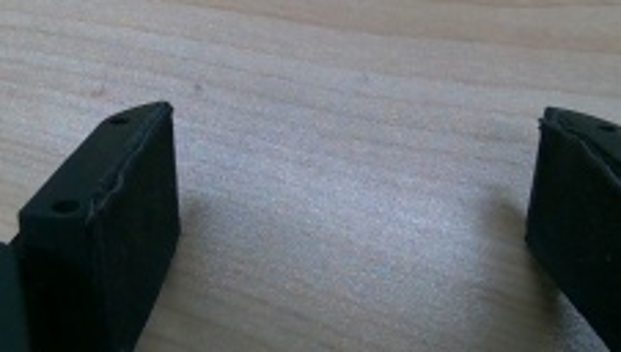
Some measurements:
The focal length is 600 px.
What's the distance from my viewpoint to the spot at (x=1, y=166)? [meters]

roughly 0.112 m

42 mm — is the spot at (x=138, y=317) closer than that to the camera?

no

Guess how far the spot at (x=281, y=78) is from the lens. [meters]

roughly 0.121 m

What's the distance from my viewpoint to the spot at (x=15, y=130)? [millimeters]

roughly 116 mm

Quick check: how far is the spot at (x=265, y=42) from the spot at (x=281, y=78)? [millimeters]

roughly 10 mm

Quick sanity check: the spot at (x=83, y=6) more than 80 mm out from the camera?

yes

